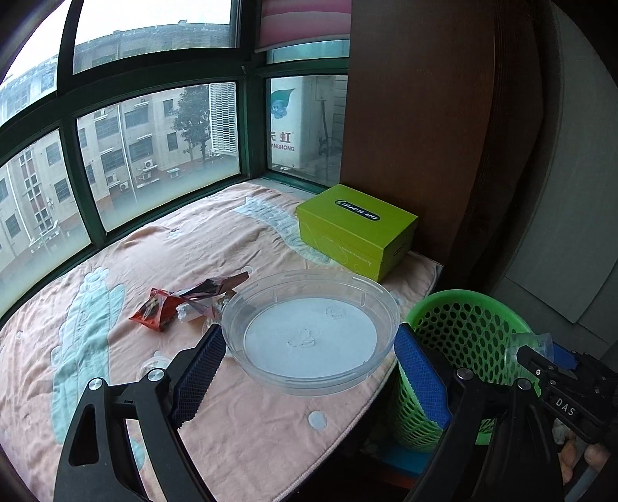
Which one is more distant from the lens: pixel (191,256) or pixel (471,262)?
pixel (471,262)
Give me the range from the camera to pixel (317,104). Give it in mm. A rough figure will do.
~923 millimetres
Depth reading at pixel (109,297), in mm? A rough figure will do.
~375 millimetres
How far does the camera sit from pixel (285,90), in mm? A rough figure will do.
~860 millimetres
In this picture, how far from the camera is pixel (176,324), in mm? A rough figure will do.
~345 millimetres
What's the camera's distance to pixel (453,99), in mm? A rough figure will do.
~286 millimetres
